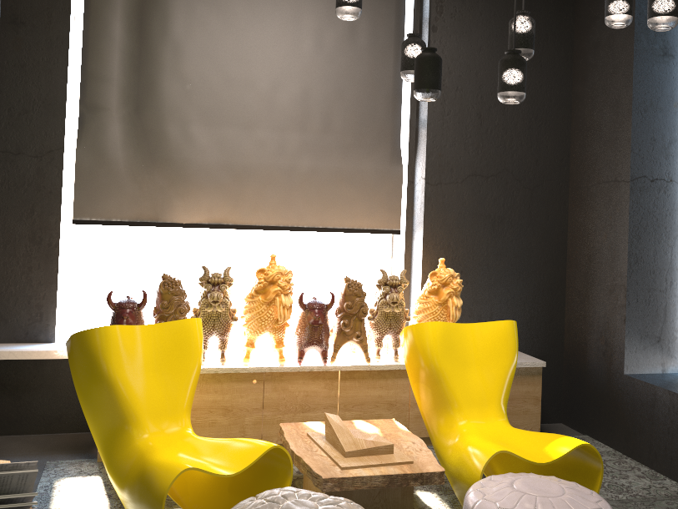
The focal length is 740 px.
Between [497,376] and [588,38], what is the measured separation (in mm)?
2556

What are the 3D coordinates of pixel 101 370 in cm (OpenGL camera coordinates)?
(-106, -51, -334)

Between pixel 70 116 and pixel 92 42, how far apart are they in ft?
1.77

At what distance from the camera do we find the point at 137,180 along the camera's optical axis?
471 centimetres

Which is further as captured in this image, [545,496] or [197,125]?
[197,125]

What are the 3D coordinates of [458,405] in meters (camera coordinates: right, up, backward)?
(0.61, -0.77, -3.86)

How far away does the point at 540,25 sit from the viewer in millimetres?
5129

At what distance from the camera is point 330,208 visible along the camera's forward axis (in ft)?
16.6

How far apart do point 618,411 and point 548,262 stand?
3.62 ft

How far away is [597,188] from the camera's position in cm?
494

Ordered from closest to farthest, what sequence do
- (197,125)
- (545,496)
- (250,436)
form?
(545,496) < (250,436) < (197,125)

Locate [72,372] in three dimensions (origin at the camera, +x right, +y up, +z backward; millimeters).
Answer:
(-1230, -542, -3474)

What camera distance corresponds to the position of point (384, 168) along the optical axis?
512 centimetres

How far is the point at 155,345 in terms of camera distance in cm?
359

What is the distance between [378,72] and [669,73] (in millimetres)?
1897

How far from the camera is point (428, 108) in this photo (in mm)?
4952

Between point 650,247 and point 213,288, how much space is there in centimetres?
274

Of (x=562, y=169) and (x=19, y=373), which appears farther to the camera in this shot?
(x=562, y=169)

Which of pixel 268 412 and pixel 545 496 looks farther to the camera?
pixel 268 412

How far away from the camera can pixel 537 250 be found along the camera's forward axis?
5.24 m

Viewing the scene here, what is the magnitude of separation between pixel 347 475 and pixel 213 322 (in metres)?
1.38

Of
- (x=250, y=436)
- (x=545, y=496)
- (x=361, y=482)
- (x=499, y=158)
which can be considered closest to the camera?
(x=545, y=496)

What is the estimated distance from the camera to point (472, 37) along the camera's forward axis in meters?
5.00
